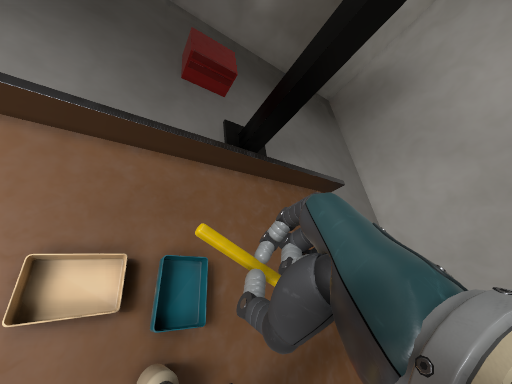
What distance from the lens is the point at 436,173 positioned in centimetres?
299.9

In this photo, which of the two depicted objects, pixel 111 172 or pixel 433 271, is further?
pixel 111 172

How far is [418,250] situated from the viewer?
3.031 meters

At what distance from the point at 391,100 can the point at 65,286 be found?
15.380 ft

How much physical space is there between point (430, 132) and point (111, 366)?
4.205 m

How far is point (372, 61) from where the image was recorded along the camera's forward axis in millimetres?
4120

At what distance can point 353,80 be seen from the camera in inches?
173.90

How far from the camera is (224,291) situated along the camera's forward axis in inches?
26.18

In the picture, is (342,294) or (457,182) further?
(457,182)

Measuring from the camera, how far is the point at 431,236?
2934mm

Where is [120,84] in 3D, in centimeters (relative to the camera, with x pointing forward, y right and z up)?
(187.3, -122.9, 97.5)

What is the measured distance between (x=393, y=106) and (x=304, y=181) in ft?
11.978

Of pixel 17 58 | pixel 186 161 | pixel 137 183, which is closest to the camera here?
pixel 137 183

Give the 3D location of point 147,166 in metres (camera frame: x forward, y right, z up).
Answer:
(0.705, -0.370, 0.087)

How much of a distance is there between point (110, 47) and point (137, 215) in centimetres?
226.6

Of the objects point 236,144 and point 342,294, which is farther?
point 236,144

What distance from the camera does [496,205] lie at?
247.7 cm

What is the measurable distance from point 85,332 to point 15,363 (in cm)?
10.3

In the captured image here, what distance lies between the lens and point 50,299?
447 mm

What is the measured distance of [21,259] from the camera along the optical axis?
1.479ft

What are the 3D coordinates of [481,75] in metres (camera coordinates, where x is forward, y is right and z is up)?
(2.767, 3.023, 1.562)

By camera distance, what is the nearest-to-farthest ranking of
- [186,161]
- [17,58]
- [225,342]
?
[225,342], [186,161], [17,58]

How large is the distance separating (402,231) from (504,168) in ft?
4.470
